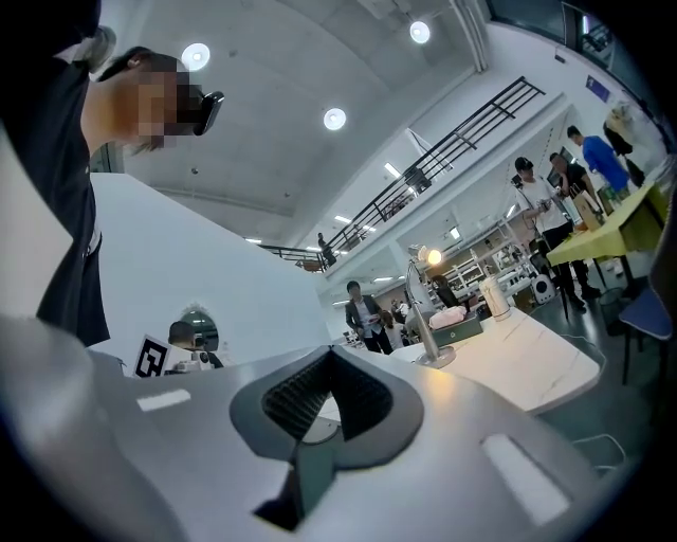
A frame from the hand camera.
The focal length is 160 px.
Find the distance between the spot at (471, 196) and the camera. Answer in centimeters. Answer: 260 centimeters from the camera.
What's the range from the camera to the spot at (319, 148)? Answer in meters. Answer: Its depth is about 4.34 meters.
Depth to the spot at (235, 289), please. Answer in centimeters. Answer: 182 centimeters from the camera.
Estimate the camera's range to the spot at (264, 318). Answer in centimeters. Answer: About 191 centimeters from the camera.
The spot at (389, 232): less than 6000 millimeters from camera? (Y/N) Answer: Y
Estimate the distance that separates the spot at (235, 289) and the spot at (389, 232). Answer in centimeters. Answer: Close to 317 centimeters.
